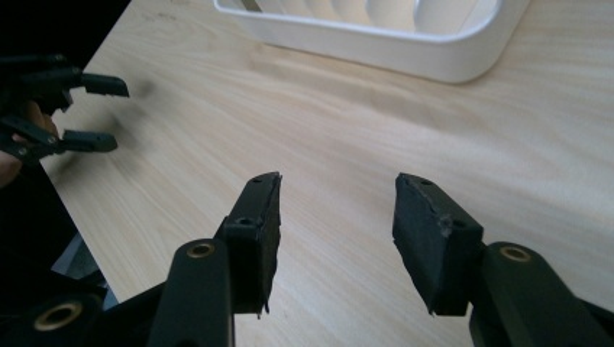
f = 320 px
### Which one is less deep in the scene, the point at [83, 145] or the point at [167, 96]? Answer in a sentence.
From the camera's viewpoint, the closer of the point at [83, 145] and the point at [167, 96] is the point at [83, 145].

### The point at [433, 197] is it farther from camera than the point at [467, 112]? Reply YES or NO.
NO.

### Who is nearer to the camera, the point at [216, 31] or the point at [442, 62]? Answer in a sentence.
From the camera's viewpoint, the closer of the point at [216, 31] and the point at [442, 62] is the point at [442, 62].

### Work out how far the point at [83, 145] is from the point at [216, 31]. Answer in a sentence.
A string stretched from the point at [83, 145] to the point at [216, 31] would measure 177 mm.

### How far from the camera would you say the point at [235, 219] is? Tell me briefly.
The point at [235, 219] is at a depth of 74 mm.

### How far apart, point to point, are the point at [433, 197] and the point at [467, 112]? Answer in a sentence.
The point at [467, 112] lies at a distance from the point at [433, 197] of about 125 mm.

